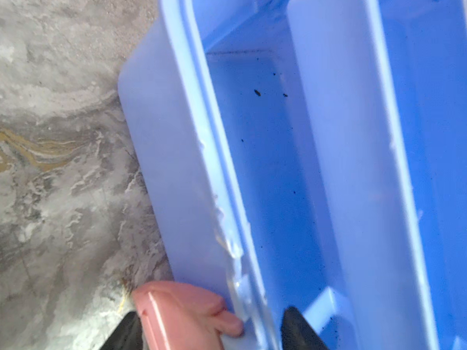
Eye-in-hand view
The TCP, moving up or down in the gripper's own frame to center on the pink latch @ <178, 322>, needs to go 23 millimetres down.
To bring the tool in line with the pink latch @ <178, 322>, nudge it left.
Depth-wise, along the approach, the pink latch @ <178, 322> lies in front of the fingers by 18 millimetres.
